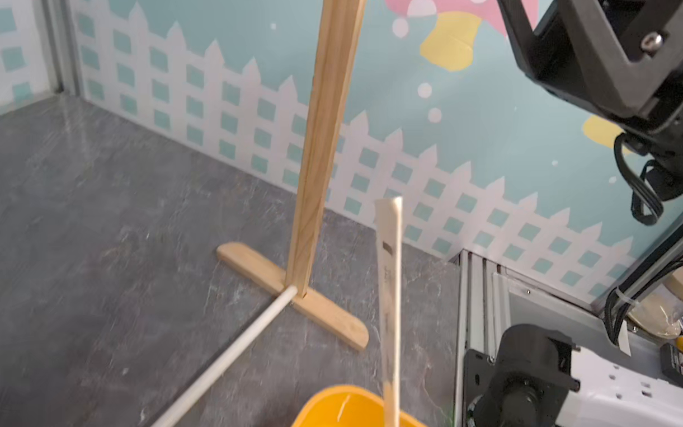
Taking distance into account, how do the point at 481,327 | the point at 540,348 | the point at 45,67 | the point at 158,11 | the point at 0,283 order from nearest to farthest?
the point at 540,348 → the point at 0,283 → the point at 481,327 → the point at 158,11 → the point at 45,67

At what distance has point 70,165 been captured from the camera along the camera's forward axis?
56.1cm

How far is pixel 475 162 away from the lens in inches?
22.63

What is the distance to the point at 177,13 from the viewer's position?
61.4 cm

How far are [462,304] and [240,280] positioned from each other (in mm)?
327

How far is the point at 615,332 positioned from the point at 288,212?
601mm

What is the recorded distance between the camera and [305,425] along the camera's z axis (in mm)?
323

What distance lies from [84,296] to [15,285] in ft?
0.19

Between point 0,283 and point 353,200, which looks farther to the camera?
point 353,200

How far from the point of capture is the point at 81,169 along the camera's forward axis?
56.1 cm

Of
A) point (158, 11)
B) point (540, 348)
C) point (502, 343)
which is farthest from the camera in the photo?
point (158, 11)

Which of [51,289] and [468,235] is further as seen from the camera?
[468,235]

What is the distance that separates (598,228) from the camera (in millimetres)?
562

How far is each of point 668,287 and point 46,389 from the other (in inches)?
33.67

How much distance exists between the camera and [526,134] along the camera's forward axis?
0.53m

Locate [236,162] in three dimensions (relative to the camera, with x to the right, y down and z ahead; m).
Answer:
(-0.182, -0.084, 0.720)

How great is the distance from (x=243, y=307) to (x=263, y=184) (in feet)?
0.78

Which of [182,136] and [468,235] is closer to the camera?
[468,235]

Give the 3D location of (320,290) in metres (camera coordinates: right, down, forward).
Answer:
(-0.026, 0.098, 0.511)

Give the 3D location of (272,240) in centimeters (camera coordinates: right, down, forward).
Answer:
(-9.5, 3.8, 55.7)

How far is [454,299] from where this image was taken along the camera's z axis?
0.56 m

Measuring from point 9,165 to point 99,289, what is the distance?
0.22 meters

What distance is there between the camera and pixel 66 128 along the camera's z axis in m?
0.61
